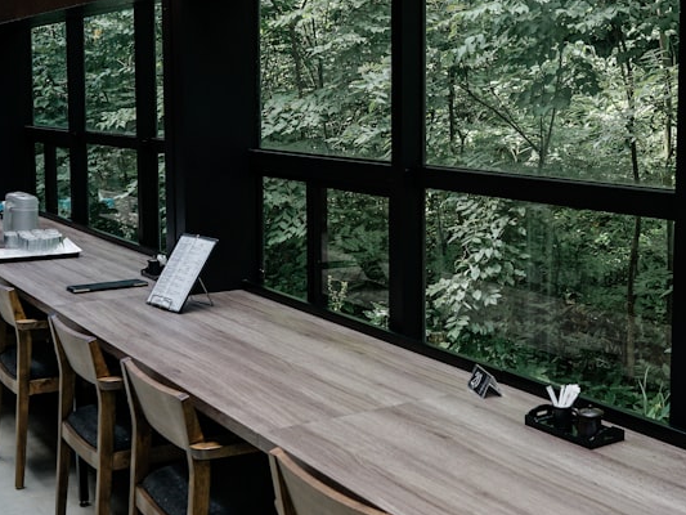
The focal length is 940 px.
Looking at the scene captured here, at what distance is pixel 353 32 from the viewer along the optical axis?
12.5ft

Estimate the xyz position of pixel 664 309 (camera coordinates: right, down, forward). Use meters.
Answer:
(0.86, 0.14, 2.42)

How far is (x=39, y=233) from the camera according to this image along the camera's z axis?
555 centimetres

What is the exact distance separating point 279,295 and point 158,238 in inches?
61.4

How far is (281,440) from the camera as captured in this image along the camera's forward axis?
7.87 feet

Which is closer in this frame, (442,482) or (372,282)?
(442,482)

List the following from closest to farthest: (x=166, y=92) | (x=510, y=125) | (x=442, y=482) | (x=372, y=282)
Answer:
(x=442, y=482), (x=510, y=125), (x=372, y=282), (x=166, y=92)

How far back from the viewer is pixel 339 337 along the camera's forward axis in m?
3.52

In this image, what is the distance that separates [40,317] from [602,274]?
2.82 metres

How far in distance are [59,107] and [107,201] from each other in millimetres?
1338

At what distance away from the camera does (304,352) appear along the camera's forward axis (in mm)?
3315

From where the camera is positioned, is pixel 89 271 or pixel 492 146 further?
pixel 89 271

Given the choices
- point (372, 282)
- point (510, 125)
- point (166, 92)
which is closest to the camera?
point (510, 125)

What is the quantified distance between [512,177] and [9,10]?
5134 mm

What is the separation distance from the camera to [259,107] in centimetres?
459

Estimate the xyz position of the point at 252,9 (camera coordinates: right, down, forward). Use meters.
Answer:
(-0.42, -1.18, 4.50)

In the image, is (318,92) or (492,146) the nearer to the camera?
(492,146)

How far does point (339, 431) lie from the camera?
2465mm

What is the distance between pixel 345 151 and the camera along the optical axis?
3830mm

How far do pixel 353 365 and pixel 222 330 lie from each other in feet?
2.42

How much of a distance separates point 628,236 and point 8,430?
3181 millimetres

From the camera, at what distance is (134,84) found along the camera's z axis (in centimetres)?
590

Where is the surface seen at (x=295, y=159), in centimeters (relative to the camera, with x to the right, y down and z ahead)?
(-20, -43, 416)
